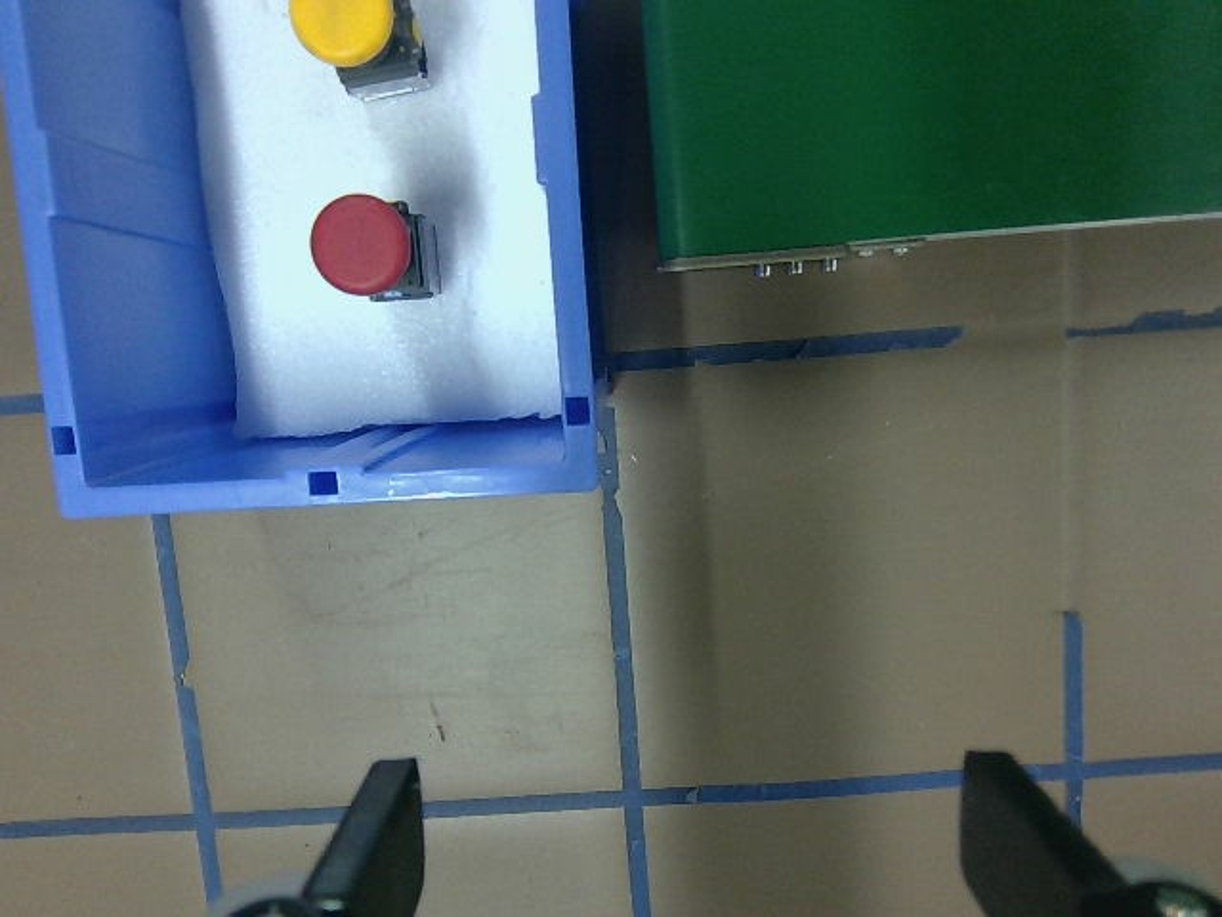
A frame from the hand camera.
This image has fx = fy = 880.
Is the red cap at <363, 237> too wide to fit between the fingers when they open to 2cm? Answer yes or no.

yes

Taking the yellow button as the starting point, is the red cap at <363, 237> up or down in the frame?

down

Which lateral direction should the yellow button be displaced in so that it is horizontally centred in the frame, the camera remaining stationary?

right

hey, quick one: which side does the red cap at <363, 237> need to scoot toward to be centred horizontally in the picture?

right

